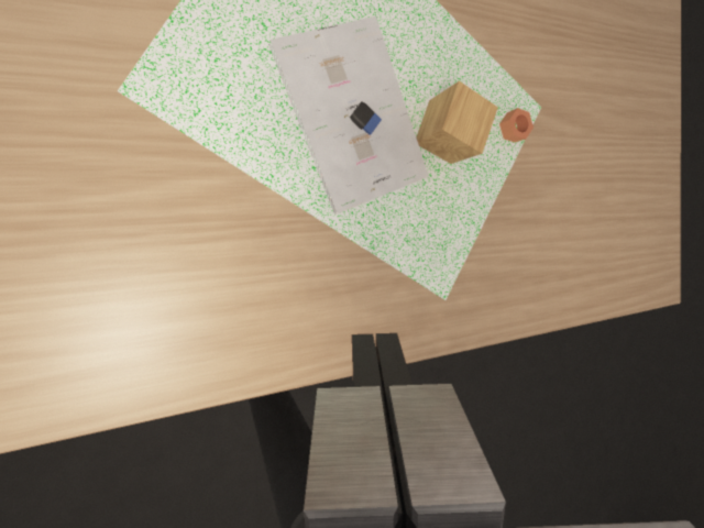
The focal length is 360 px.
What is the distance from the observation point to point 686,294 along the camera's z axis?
6.242 ft

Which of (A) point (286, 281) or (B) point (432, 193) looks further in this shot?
(B) point (432, 193)

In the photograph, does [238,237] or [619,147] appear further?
[619,147]

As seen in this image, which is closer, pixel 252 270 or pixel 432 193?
pixel 252 270

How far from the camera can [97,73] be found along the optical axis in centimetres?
34.9

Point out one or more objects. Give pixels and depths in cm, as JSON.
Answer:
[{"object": "plug", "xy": [365, 118], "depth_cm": 42.5}, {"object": "book", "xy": [328, 102], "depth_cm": 42.1}, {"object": "cube", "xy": [457, 123], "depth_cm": 42.4}, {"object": "nut", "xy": [520, 122], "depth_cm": 52.8}]

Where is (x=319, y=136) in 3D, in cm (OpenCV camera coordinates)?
(-3.7, -14.6, 41.9)

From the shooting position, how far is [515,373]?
149.8 cm

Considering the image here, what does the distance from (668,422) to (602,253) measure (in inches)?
77.25

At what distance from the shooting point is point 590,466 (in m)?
1.696

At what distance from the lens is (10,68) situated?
1.069 feet

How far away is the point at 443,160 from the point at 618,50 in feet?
1.326

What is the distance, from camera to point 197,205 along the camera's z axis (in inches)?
15.24

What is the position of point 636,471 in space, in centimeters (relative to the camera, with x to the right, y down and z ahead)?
(142.1, 103.6, 182.4)

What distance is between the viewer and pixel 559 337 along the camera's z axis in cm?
158.0

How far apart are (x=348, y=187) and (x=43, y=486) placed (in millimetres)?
1142

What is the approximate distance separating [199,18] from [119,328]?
32.8 centimetres

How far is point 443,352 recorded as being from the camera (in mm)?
512
